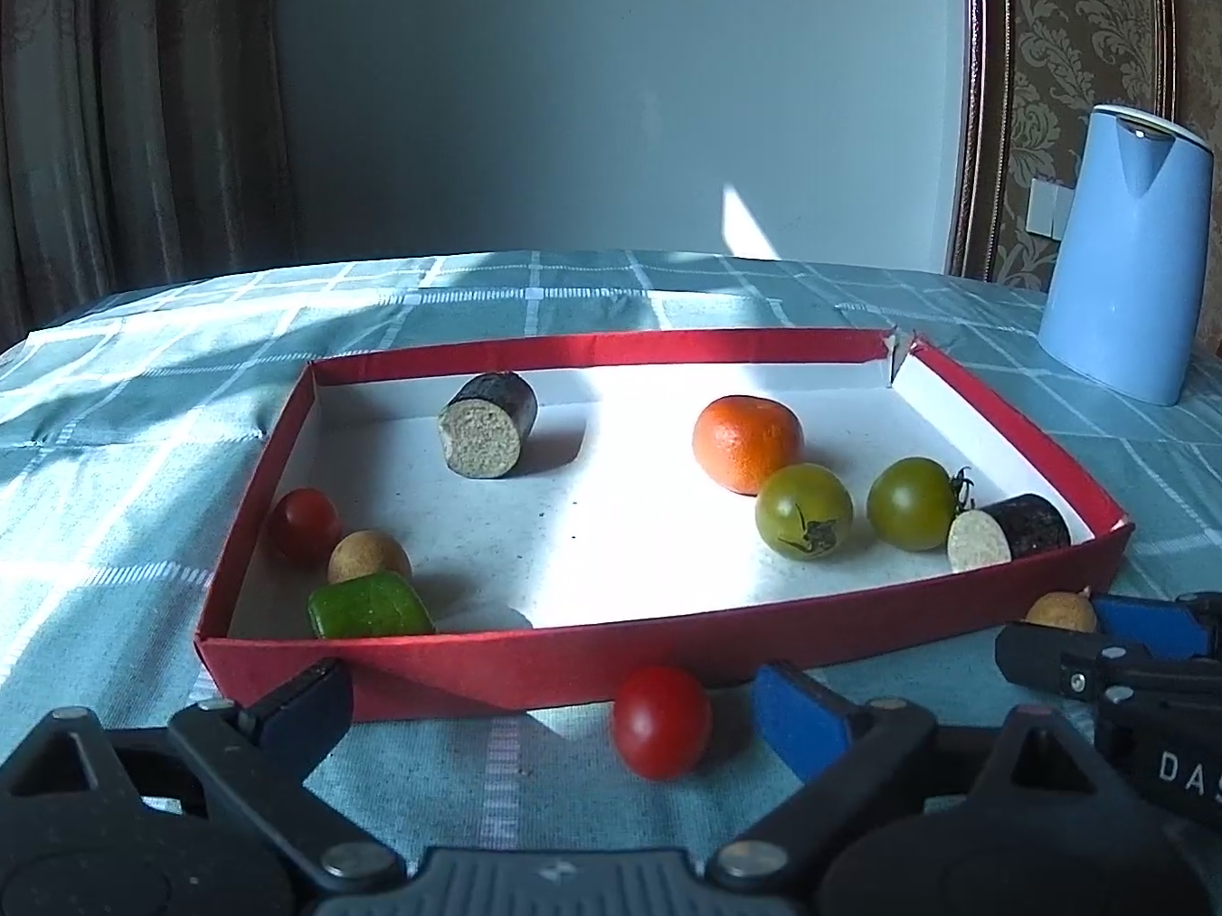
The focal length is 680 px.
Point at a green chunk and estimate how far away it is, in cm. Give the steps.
Pixel: (376, 605)
Opposite edges: (307, 609), (421, 601)
Size in pixels = √((421 - 307)² + (609 - 601)²) = 114 px
Actual size ≈ 2.9 cm
Distance from the camera = focal length · actual size / size in pixels = 680 · 2.9 / 114 = 17.3 cm
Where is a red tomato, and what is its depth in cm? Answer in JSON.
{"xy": [663, 711], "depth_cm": 14.9}
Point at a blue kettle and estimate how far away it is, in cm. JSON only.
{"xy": [1120, 315], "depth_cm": 37.1}
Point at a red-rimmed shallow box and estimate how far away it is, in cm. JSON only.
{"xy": [573, 571], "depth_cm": 22.1}
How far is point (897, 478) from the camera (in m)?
0.22
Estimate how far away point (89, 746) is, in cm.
7.2
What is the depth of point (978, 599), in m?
0.18
